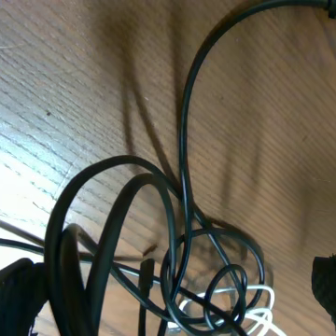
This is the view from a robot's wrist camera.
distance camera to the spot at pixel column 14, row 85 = 15.6 cm
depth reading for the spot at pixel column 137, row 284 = 22.8 cm
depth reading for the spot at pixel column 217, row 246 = 22.8 cm
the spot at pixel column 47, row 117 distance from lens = 16.6 cm
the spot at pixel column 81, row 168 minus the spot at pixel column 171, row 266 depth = -2.9 cm
